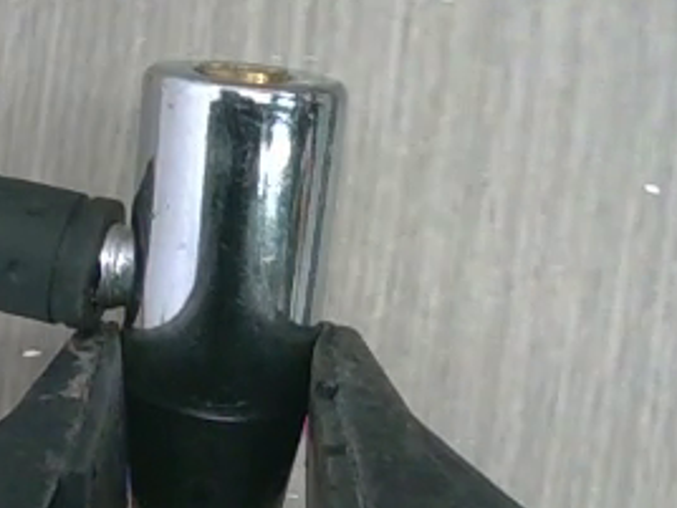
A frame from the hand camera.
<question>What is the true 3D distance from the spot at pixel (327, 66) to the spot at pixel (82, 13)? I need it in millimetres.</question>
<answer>49 millimetres</answer>
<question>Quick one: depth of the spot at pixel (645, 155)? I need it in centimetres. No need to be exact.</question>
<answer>22 centimetres</answer>
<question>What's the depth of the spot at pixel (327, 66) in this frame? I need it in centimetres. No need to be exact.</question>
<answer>21 centimetres</answer>
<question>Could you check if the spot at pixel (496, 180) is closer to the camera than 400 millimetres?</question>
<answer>yes</answer>
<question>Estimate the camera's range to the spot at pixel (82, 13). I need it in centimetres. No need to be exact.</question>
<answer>21 centimetres</answer>
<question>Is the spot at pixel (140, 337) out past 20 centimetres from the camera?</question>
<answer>no</answer>
